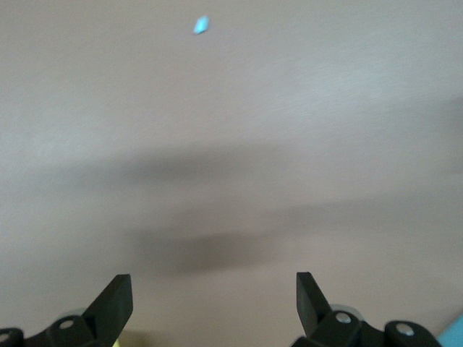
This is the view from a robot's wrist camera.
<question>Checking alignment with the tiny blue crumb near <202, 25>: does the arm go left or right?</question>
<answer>left</answer>
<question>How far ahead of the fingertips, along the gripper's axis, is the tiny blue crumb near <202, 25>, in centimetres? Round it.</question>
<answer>9</answer>
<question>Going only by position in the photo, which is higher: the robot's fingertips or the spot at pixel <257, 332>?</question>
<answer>the robot's fingertips</answer>
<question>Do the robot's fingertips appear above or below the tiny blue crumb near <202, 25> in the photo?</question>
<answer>below</answer>
